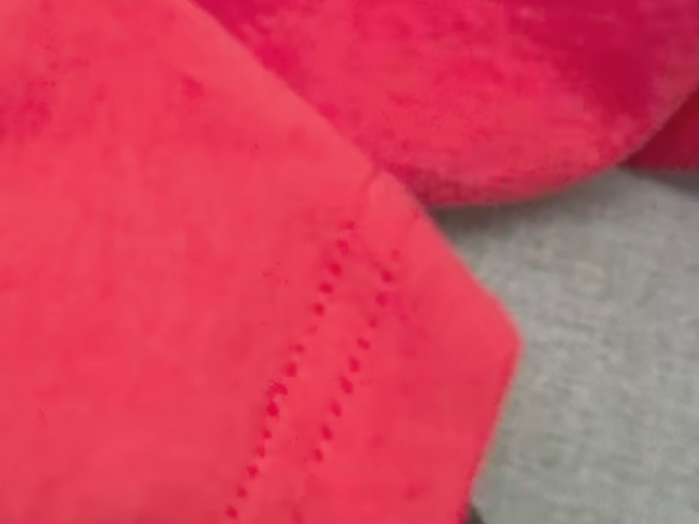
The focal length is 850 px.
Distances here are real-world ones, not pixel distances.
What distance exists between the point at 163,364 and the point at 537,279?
0.066 metres

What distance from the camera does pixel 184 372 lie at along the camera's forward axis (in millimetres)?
83

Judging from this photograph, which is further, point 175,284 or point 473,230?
point 473,230

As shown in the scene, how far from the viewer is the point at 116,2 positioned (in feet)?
0.344

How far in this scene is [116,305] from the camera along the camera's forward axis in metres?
0.086

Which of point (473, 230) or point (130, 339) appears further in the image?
point (473, 230)

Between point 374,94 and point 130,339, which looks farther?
point 374,94

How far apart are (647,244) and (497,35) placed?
0.039 metres

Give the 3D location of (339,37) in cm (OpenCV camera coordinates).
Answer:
(-0.2, -3.0, 12.0)

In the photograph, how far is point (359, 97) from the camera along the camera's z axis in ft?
0.393

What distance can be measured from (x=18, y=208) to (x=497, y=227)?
73 millimetres

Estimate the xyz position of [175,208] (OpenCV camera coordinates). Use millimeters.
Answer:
(-19, -6, 93)

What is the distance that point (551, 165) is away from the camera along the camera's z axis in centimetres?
12.8

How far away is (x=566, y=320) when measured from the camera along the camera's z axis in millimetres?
126

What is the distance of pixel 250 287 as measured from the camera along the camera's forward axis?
89 mm

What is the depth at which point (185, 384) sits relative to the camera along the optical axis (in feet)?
0.268

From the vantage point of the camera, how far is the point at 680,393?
0.392 feet

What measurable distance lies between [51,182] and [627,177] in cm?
9.0

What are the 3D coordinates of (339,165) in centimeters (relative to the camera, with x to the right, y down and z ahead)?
(-0.1, -1.1, 9.7)

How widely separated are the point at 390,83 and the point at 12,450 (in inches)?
2.86
